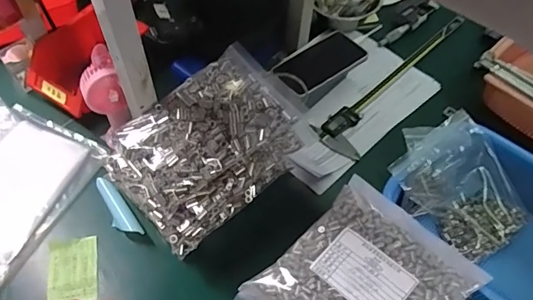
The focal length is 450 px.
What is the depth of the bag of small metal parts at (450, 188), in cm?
59.4
